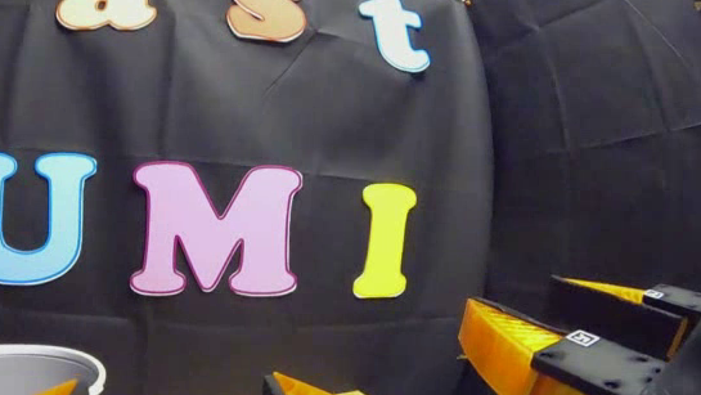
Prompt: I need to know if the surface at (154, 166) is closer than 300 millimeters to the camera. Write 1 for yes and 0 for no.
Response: 0

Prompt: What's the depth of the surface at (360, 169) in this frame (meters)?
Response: 0.733 meters

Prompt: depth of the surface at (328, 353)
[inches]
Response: 26.7 inches

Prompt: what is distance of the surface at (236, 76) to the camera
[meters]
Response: 0.618 meters

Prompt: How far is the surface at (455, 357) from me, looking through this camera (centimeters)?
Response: 83.4 centimeters

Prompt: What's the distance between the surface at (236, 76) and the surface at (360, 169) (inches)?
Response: 10.9 inches

